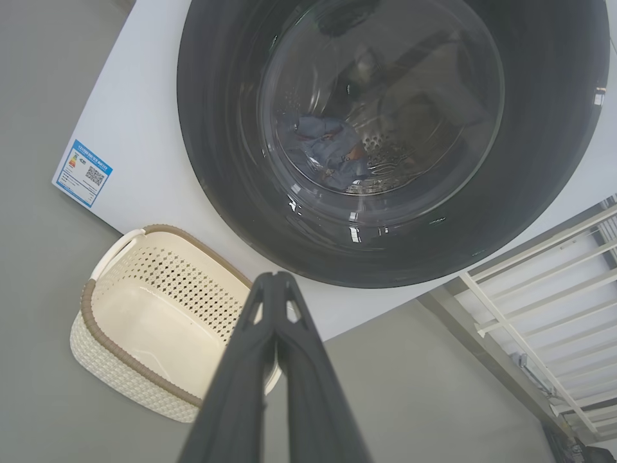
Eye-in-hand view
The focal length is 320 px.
Operator: Tell me the distance from the camera to the white railing seen at (x=580, y=270).
Robot: Around 141.3 cm.
Operator: Would you say the surface at (x=80, y=206) or the surface at (x=488, y=169) is farther from the camera?
Robot: The surface at (x=80, y=206).
Operator: Tell me the distance from the viewpoint to the surface at (x=443, y=422).
Robot: Around 102.3 cm.
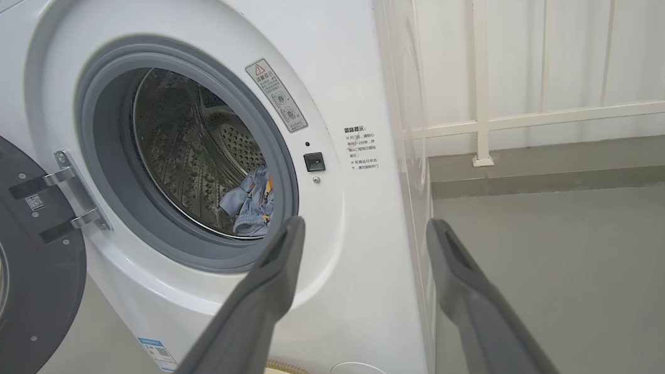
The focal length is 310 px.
Operator: Tell me the distance from the camera to the white railing seen at (x=546, y=113).
Robot: Around 96.1 cm.
Operator: Would you say the surface at (x=622, y=318) or the surface at (x=512, y=128) is farther from the camera?
Robot: The surface at (x=512, y=128).
Operator: Tell me the distance from the viewpoint to the surface at (x=151, y=241).
Robot: Around 49.4 cm.
